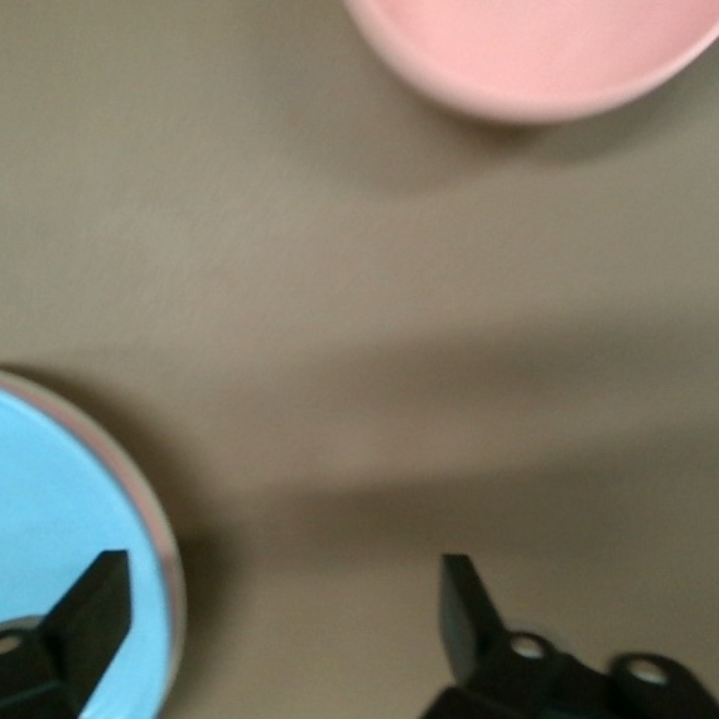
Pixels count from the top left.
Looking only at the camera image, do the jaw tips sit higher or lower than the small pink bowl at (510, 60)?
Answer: Lower.
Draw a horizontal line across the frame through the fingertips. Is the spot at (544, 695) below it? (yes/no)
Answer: Yes.
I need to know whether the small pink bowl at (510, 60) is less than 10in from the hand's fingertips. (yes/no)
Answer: Yes.
